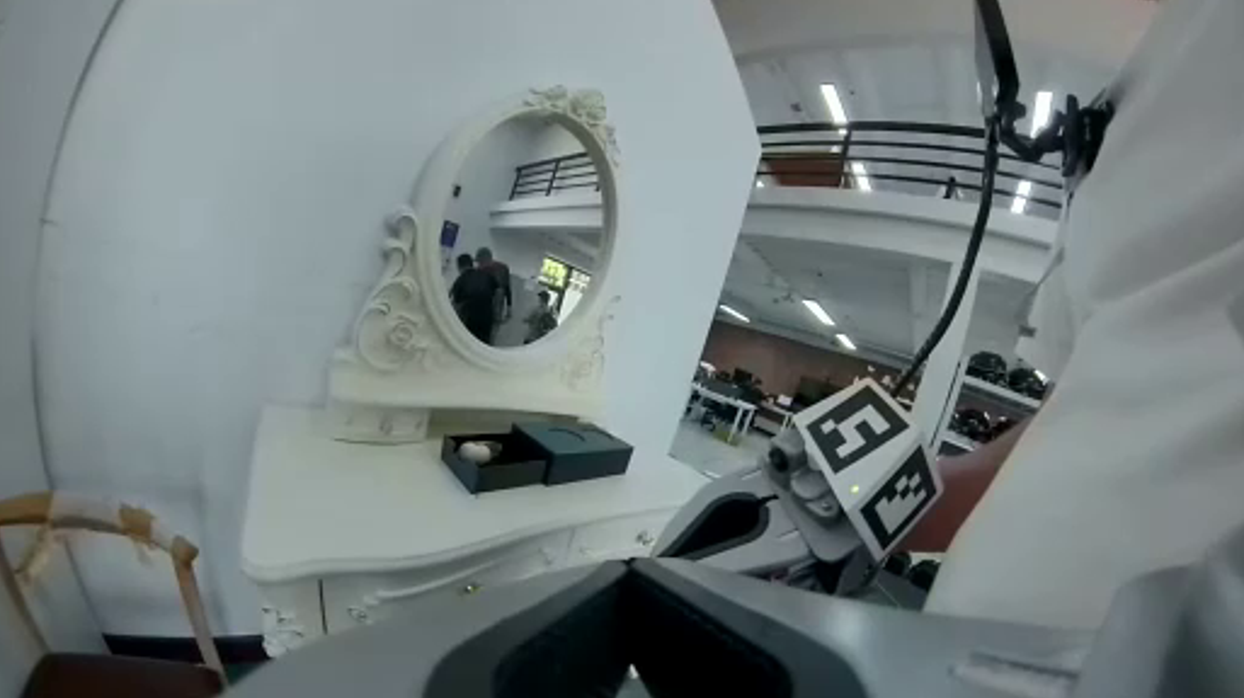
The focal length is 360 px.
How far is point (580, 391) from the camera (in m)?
1.201
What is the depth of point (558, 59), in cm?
76.4
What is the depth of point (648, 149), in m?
1.075
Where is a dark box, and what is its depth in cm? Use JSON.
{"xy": [517, 468], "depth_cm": 70.2}
